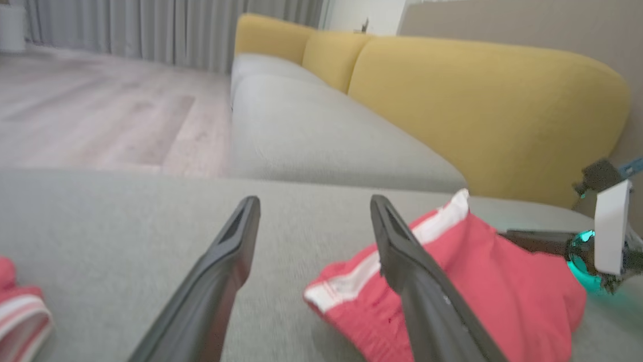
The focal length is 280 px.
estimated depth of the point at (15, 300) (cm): 14
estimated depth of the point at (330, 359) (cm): 18
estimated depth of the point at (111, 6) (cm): 269
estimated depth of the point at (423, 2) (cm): 154
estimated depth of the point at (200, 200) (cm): 30
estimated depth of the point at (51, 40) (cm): 265
